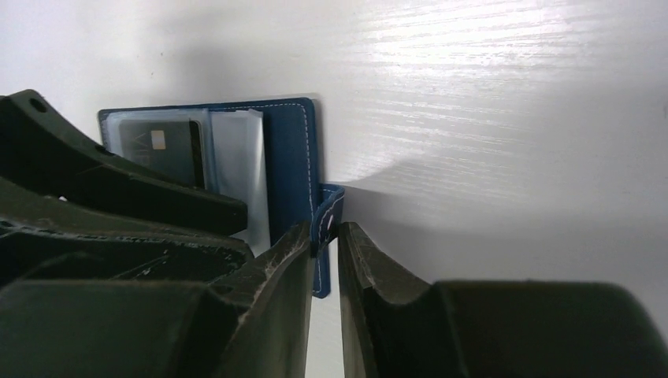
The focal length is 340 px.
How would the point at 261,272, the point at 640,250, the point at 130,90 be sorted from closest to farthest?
the point at 261,272 → the point at 640,250 → the point at 130,90

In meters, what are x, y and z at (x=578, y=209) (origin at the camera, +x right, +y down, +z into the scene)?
(0.083, 0.007, 0.113)

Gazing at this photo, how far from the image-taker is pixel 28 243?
0.402 ft

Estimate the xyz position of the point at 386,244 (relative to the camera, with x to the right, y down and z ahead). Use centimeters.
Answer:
(2.5, 2.6, 15.6)

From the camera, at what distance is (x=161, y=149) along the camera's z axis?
20.2cm

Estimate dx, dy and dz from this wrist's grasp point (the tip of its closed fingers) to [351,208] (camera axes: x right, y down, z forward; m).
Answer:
(0.012, -0.008, 0.013)

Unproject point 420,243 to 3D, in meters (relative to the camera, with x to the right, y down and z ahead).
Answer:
(0.038, 0.024, 0.147)

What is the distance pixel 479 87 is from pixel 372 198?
6.3 centimetres

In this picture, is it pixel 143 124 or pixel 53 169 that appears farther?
pixel 143 124

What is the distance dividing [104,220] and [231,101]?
91 millimetres

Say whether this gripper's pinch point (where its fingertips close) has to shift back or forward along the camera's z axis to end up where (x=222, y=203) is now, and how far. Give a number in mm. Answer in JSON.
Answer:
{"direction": "forward", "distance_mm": 33}

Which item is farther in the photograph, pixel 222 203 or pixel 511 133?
pixel 222 203

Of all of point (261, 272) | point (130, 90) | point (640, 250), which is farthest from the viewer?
point (130, 90)

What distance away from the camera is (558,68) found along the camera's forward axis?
0.353 ft

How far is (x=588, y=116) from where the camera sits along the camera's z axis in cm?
10.6

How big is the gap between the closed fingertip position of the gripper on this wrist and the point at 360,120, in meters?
0.05

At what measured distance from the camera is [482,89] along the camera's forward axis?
12.1 cm

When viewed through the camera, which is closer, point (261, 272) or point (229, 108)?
point (261, 272)

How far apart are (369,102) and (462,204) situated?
5.7 cm

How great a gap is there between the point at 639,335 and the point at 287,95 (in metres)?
0.16

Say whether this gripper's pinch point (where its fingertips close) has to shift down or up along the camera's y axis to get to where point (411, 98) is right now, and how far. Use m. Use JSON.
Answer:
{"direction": "up", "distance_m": 0.054}

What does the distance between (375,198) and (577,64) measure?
8.7 cm

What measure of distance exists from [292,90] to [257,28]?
37 mm

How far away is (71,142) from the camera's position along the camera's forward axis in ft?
0.51

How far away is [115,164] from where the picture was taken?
0.540ft

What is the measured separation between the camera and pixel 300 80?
163 mm

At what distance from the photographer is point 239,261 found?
158 millimetres
